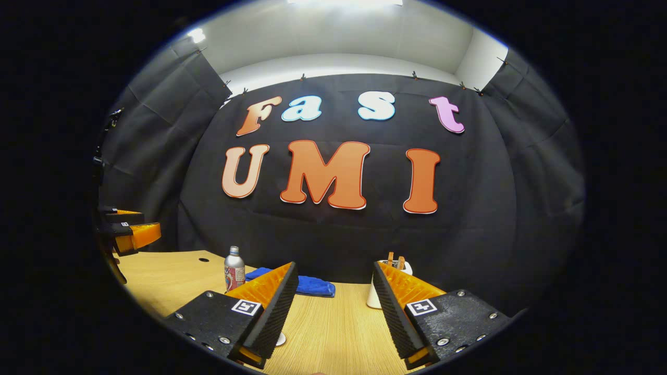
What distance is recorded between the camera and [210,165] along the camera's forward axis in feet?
2.770

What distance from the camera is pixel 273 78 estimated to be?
3.211 ft

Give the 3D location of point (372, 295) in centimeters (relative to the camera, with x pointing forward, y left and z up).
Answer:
(40.9, -11.5, -35.7)

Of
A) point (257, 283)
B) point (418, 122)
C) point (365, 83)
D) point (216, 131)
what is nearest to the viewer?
point (257, 283)

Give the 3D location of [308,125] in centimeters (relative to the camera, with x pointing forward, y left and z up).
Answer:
(76.5, 13.4, 37.6)

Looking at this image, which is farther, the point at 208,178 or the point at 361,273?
the point at 208,178

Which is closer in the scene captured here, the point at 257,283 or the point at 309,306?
the point at 257,283

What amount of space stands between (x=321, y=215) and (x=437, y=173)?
53.9cm

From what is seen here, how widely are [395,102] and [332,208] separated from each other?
26.53 inches

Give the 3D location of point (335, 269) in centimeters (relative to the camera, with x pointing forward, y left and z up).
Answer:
(65.4, -0.3, -38.3)

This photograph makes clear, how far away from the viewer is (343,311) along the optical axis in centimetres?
39.5

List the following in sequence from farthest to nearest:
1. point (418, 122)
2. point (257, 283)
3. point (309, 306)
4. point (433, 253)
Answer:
point (418, 122) > point (433, 253) > point (309, 306) > point (257, 283)

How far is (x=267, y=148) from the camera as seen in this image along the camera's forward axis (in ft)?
2.529

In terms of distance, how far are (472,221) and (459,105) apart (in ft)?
2.414

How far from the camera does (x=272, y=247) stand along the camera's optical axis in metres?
0.698

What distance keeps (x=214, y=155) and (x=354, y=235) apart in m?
1.001

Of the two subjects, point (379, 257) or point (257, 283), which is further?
point (379, 257)

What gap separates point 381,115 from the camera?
70.6cm

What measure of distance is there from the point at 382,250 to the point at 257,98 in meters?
1.258

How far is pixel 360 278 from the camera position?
2.095ft

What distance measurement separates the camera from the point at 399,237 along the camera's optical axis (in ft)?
2.023

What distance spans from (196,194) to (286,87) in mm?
981

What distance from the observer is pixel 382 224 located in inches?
25.37
